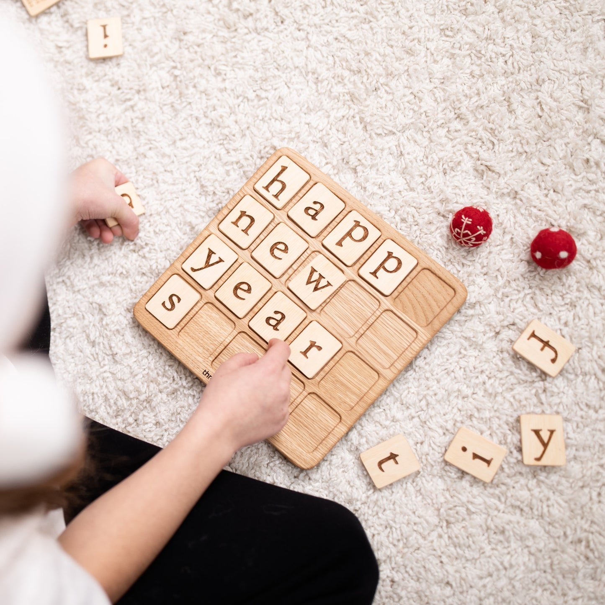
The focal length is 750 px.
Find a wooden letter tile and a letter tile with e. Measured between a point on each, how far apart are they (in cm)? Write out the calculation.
Wooden letter tile: at (475, 454), depth ≈ 56.2 cm
Letter tile with e: at (243, 289), depth ≈ 56.6 cm
Offset in the image plane ≈ 21.5 cm
Depth offset = 56.6 - 56.2 = 0.4 cm
Straight-line distance = √(offset in the image plane² + depth offset²) = √(21.5² + 0.4²) = 21.5 cm
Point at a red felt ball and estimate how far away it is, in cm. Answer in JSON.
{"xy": [553, 248], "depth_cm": 55.3}
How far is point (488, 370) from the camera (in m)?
0.571
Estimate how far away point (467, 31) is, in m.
0.596
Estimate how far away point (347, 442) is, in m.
0.568
